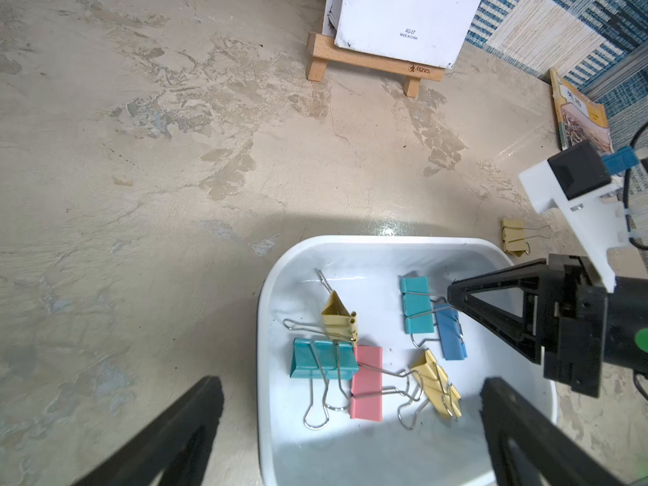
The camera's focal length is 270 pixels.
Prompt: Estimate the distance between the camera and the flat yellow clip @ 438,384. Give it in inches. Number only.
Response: 9.4

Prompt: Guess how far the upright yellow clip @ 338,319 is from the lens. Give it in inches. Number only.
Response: 7.6

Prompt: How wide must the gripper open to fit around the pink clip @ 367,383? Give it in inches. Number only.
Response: 1.0

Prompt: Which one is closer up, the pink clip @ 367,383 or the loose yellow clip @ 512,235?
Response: pink clip

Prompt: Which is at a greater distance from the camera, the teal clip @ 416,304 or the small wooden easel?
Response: small wooden easel

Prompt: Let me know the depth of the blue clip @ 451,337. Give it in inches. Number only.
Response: 10.7

